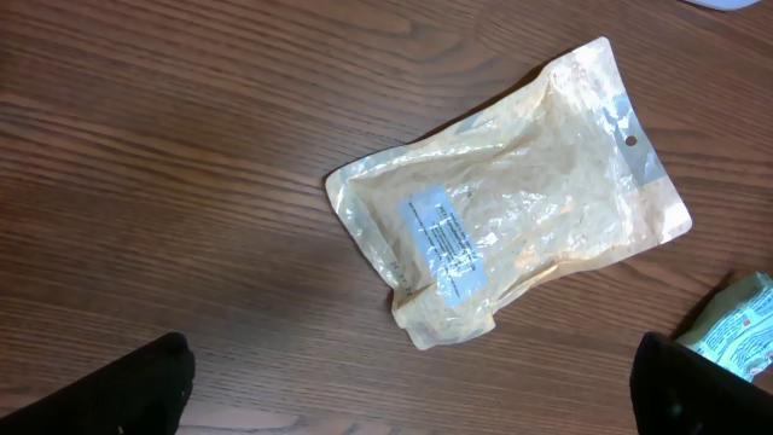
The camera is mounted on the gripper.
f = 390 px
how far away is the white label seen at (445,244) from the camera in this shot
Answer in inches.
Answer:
10.0 in.
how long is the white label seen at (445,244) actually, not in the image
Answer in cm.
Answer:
7.6 cm.
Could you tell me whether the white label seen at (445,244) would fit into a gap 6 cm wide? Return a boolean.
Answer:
True
